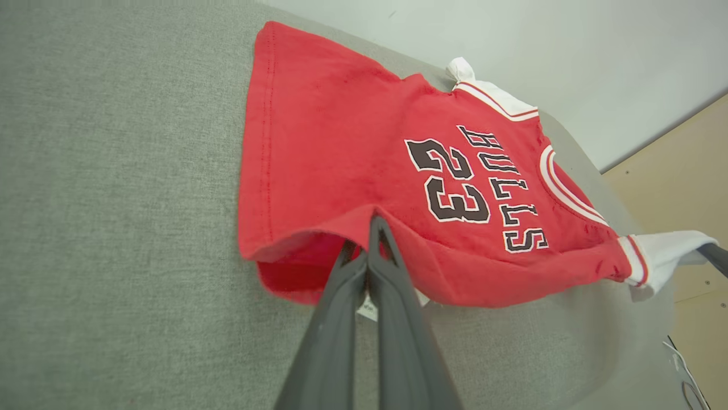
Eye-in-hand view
- What distance separates pixel (226,137) from the camera in cm?
- Looks like 18.4 centimetres.
- Checking: how far is pixel (67,184) from pixel (226,137) in cm?
- Somewhere around 8.4 centimetres.
- Identify whichever of pixel (67,184) and pixel (541,214) lies farther from the camera.
- pixel (541,214)
- What is the depth value of pixel (223,225) in cm?
- 15.7 centimetres from the camera.
- how far away is pixel (126,200) from the camera in this shot
[cm]
- Around 14.1 centimetres.
- Give me the depth of pixel (56,77). [cm]
- Approximately 15.5 centimetres.
- I want to know how far pixel (578,245) is from the camera. [cm]
- Close to 29.9 centimetres.
